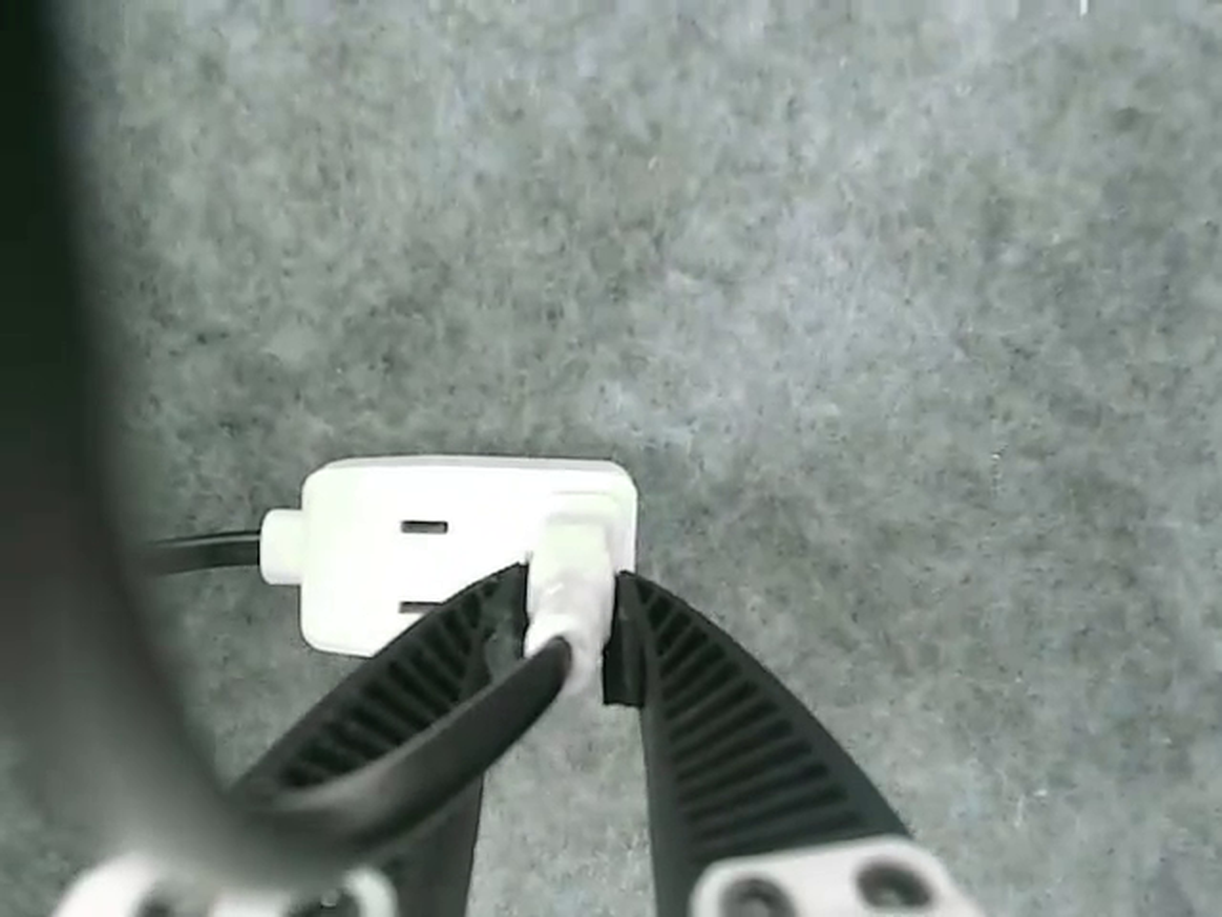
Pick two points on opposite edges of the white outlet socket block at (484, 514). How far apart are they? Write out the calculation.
Physical size ≈ 5.5 cm
Edges: (276, 584), (622, 468)
Size in the image = sqrt((622 - 276)^2 + (584 - 468)^2) = 365 px
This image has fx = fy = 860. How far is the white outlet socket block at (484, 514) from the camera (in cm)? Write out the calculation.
Depth = focal length * physical size / size in the image = 860 * 5.5 / 365 = 13.0 cm
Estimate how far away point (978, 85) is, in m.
0.13
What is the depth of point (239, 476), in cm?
13.9
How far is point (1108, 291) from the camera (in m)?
0.14
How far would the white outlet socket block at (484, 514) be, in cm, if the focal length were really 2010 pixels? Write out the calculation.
Depth = focal length * physical size / size in the image = 2010 * 5.5 / 365 = 30.3 cm
